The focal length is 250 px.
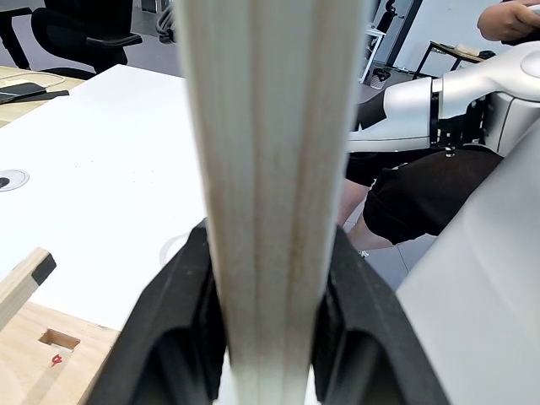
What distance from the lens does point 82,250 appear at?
0.36 metres

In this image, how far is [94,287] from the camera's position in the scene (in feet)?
1.07

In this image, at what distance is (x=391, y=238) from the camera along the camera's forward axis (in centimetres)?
61.5

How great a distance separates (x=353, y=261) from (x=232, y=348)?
0.04 m

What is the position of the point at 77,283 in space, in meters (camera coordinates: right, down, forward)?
(-0.243, 0.095, 0.327)

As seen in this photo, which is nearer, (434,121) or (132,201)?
(434,121)

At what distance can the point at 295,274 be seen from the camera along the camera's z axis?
0.188 ft

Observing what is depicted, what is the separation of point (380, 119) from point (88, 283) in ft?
1.37

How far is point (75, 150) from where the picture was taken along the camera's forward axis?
0.52 meters

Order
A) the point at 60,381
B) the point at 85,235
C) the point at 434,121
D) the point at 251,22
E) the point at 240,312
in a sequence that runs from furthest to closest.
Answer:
the point at 85,235 → the point at 434,121 → the point at 60,381 → the point at 240,312 → the point at 251,22

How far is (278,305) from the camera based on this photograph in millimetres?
61

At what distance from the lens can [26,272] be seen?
169 millimetres

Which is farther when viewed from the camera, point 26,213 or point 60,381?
point 26,213

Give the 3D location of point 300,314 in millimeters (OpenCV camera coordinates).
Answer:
(8, 25, 61)

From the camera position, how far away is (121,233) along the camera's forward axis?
1.306 ft

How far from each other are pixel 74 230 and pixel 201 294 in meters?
0.43

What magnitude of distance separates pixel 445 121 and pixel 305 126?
30.5 cm

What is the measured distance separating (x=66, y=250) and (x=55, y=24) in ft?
4.76

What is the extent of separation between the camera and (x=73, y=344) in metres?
0.25

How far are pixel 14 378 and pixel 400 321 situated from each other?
322 mm

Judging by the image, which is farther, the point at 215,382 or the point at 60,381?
the point at 60,381

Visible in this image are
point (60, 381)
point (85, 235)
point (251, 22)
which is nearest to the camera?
point (251, 22)

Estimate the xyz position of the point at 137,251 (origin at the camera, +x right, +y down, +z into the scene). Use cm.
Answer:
(-19.3, 6.4, 37.9)
